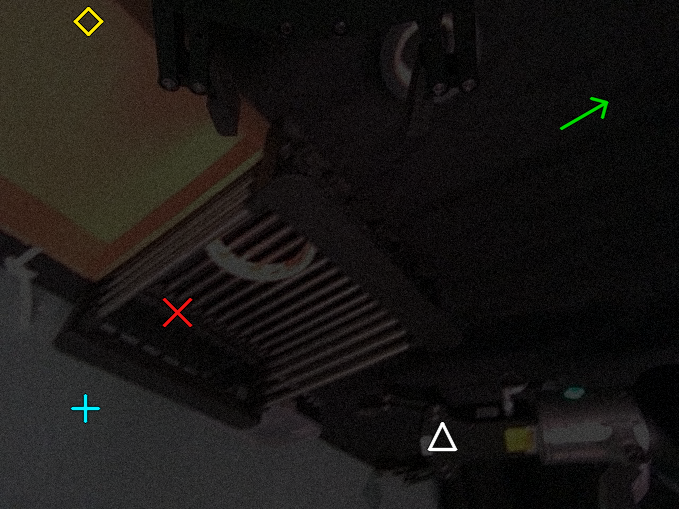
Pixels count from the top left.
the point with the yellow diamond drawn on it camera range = 9.7 inches
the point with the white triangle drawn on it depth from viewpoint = 14.5 inches
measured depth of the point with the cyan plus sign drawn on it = 16.1 inches
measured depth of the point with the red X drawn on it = 16.6 inches
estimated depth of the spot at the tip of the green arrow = 11.6 inches
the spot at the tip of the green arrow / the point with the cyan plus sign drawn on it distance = 20.7 inches
